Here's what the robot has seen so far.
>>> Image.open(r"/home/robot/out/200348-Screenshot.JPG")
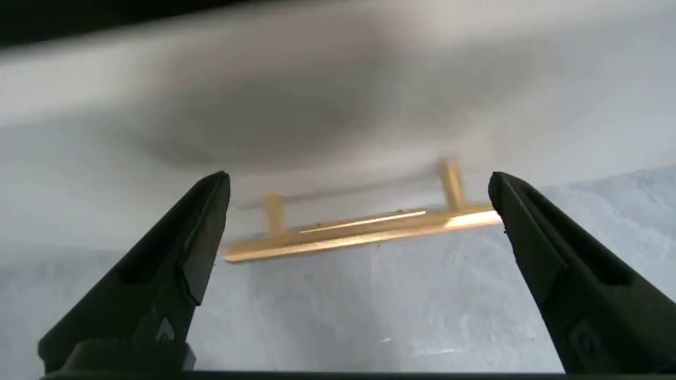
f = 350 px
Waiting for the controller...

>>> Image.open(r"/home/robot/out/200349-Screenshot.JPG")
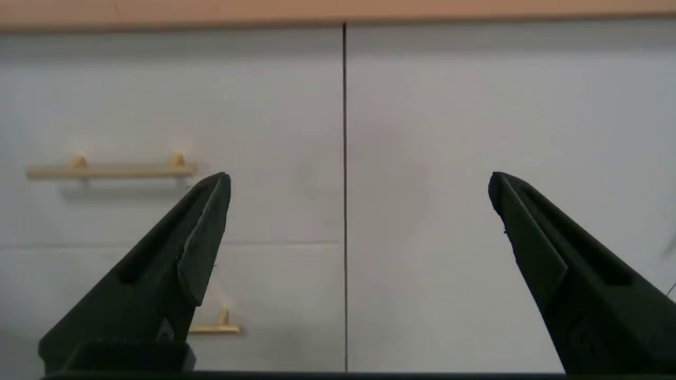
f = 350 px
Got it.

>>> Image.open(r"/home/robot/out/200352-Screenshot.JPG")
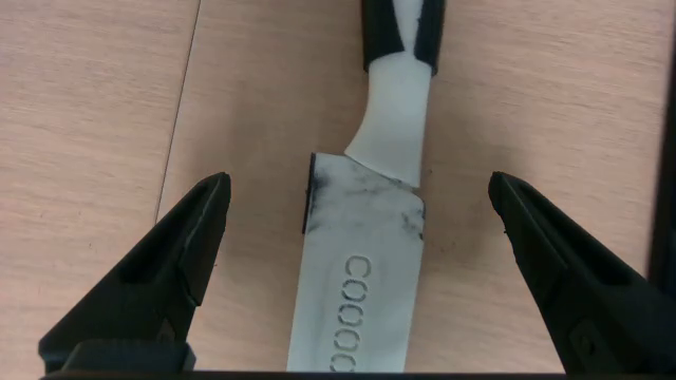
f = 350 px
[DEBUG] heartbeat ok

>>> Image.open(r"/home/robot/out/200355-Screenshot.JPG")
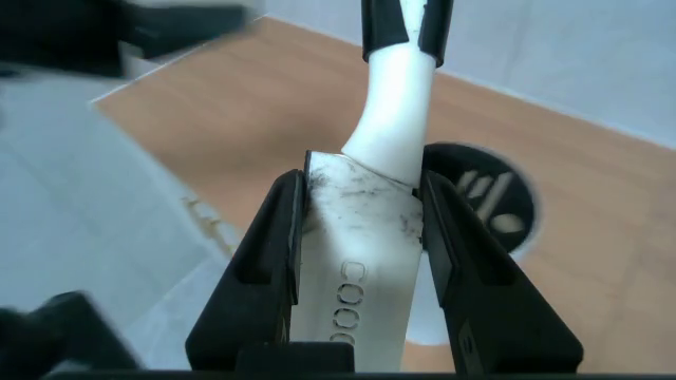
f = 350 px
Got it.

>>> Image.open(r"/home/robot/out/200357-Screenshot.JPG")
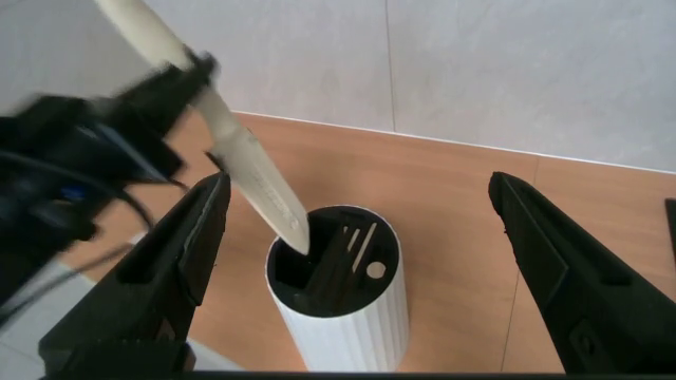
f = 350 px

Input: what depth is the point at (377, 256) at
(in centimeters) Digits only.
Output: 38.2
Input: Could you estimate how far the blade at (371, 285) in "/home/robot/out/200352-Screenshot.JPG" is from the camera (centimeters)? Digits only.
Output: 11.0
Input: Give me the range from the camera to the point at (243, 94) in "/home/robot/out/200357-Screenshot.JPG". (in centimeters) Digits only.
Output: 92.3
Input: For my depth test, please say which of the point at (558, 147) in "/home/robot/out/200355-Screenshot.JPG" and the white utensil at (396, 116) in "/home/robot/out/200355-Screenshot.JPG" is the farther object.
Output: point at (558, 147) in "/home/robot/out/200355-Screenshot.JPG"
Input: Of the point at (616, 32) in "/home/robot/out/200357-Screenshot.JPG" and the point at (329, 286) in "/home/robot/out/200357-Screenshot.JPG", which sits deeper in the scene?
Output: point at (616, 32) in "/home/robot/out/200357-Screenshot.JPG"
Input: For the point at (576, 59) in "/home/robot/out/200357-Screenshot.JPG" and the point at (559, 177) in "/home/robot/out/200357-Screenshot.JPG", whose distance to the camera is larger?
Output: point at (559, 177) in "/home/robot/out/200357-Screenshot.JPG"
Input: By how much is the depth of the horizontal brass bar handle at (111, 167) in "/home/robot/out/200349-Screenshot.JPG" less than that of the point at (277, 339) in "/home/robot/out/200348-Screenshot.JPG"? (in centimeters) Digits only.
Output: 28.6
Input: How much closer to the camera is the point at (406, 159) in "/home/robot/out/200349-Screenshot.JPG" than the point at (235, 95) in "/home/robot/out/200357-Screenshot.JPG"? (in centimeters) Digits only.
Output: 63.2
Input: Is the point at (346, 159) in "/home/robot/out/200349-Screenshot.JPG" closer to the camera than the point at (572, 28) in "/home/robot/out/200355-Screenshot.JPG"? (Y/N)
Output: Y.
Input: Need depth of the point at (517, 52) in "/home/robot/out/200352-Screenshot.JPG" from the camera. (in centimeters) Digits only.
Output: 14.0
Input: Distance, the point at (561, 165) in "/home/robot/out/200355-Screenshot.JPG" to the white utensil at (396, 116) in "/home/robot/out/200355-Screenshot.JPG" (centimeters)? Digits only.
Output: 54.8
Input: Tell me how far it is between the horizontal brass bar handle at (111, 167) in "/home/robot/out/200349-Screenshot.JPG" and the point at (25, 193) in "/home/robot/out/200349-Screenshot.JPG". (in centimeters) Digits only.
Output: 9.2
